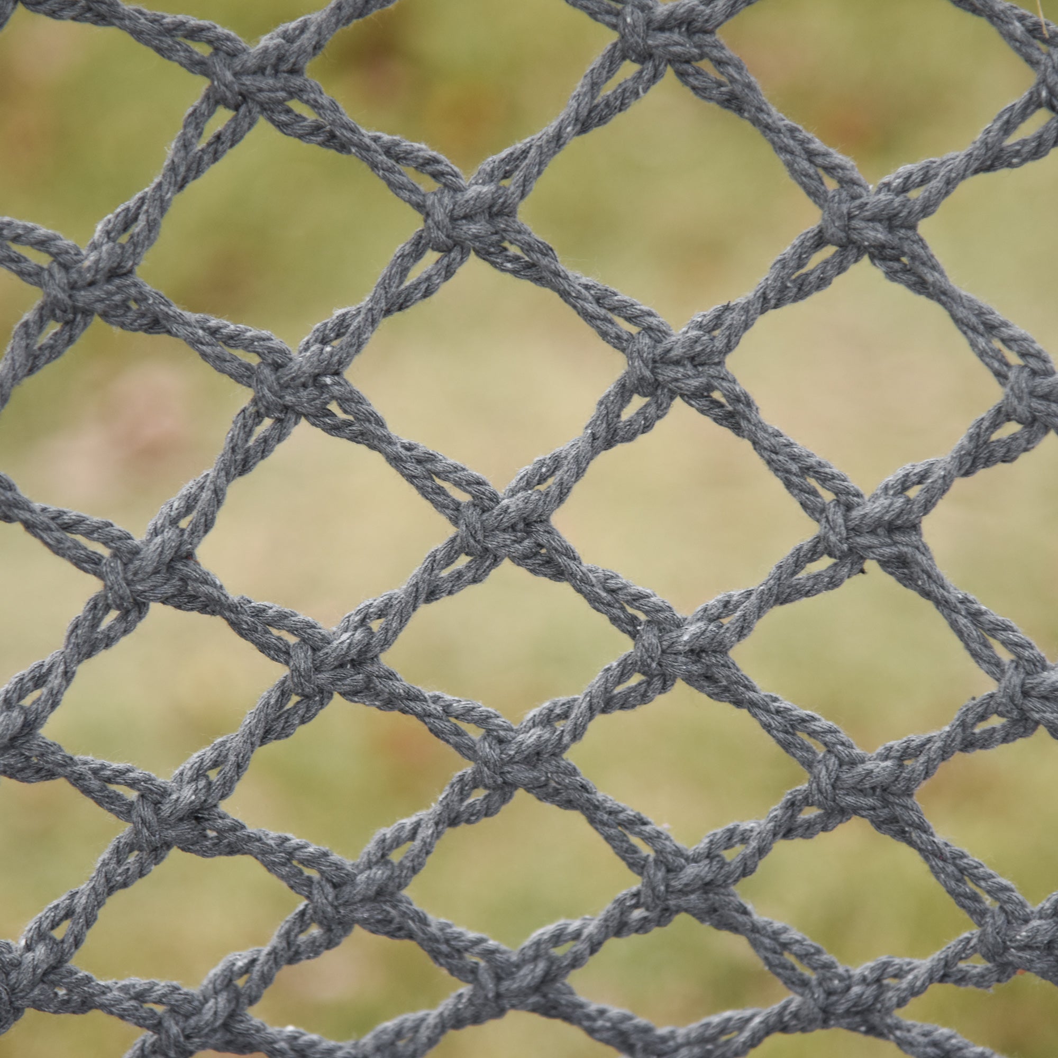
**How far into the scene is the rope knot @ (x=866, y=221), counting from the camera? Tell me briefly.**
Approximately 11.1 inches.

